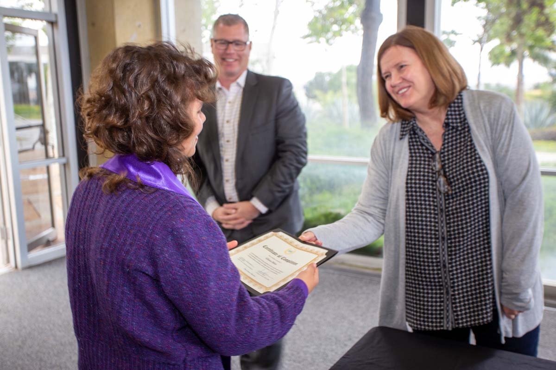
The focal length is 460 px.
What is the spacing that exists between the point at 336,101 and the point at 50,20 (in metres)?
2.58

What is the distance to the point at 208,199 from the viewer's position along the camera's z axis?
248 cm

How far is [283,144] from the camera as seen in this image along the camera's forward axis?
2.44m

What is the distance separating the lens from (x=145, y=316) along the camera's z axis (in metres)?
0.94

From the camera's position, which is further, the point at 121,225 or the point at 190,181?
the point at 190,181

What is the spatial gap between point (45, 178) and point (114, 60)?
379 centimetres

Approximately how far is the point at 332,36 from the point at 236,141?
192 centimetres

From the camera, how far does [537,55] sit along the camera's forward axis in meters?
3.08

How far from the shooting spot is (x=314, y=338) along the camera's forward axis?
2.88m

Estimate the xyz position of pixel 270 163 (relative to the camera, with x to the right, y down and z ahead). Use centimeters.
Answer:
(-4, -11, 247)

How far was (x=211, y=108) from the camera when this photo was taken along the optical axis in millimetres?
2432

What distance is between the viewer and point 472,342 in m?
2.15

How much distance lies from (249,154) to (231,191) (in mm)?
224

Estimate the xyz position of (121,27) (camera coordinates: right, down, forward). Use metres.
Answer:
(-1.36, -1.37, 4.03)

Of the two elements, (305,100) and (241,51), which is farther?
(305,100)

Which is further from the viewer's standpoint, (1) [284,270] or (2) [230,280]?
(1) [284,270]

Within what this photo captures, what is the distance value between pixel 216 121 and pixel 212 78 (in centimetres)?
134

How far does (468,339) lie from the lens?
1632mm

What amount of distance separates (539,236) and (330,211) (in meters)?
2.69

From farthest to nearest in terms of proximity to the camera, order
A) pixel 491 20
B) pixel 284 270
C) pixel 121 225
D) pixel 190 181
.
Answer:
1. pixel 491 20
2. pixel 190 181
3. pixel 284 270
4. pixel 121 225

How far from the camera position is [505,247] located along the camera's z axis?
1.54 m

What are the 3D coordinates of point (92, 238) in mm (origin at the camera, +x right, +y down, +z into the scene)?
(-385, 111, 966)

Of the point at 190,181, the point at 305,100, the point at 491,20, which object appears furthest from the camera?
the point at 305,100
